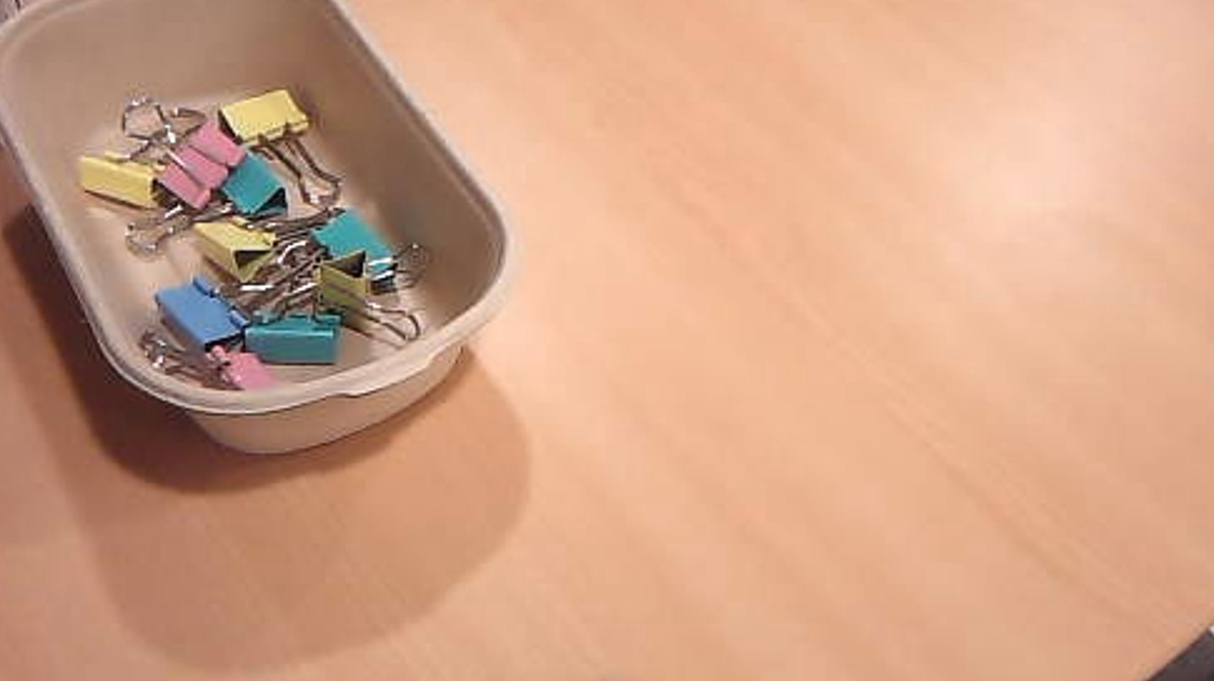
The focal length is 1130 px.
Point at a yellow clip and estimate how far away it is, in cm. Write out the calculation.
Pixel: (271, 113)
Edge pixels: (229, 126), (299, 109)
Size in the image = sqrt((299 - 229)**2 + (126 - 109)**2) = 72 px
Physical size ~ 2.4 cm
Distance = focal length * physical size / size in the image = 1130 * 2.4 / 72 = 37.7 cm
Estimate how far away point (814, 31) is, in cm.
51.5
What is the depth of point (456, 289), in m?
0.353
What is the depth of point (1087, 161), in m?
0.482
